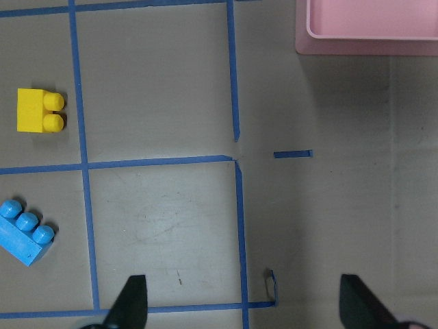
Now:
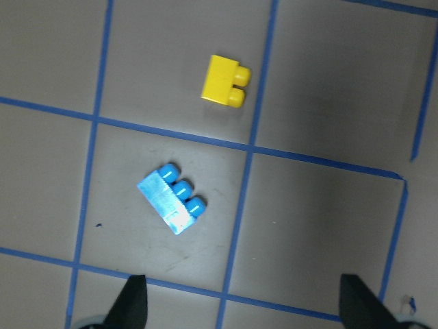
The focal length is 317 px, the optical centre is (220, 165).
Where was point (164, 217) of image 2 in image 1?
[12, 252]
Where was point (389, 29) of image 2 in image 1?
[181, 24]
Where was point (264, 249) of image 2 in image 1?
[124, 258]
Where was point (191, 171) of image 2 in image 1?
[36, 202]
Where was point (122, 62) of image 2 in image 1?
out of view
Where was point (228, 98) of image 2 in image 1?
[43, 125]
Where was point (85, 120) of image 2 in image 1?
out of view
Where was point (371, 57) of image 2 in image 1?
[172, 54]
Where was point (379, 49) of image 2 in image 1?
[178, 44]
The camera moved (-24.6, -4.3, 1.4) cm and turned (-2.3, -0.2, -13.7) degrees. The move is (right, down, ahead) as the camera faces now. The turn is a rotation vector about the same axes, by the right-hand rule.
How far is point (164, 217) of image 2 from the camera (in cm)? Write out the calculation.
Same point in image 1: (12, 252)
Lens distortion: small
Corrected for the turn = (12, 252) rotated by (2.3, 0.2, 13.7) degrees = (2, 188)
Shift in x = 2 - 164 = -162 px
Pixels from centre = 2 - 220 = -218 px
Depth = (focal length · move right - pixels from centre · move ahead) / shift = (317 · (-24.6) - (-218) · 1.4) / (-162) = (-7798.2 - (-305.2)) / (-162) = -7493 / (-162) = 46.3 cm
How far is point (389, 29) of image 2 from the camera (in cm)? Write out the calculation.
Same point in image 1: (181, 24)
Lens distortion: small
Corrected for the turn = (181, 24) rotated by (2.3, 0.2, 13.7) degrees = (218, 3)
Shift in x = 218 - 389 = -171 px
Pixels from centre = 218 - 220 = -2 px
Depth = (focal length · move right - pixels from centre · move ahead) / shift = (317 · (-24.6) - (-2) · 1.4) / (-171) = (-7798.2 - (-2.8)) / (-171) = -7795.4 / (-171) = 45.6 cm
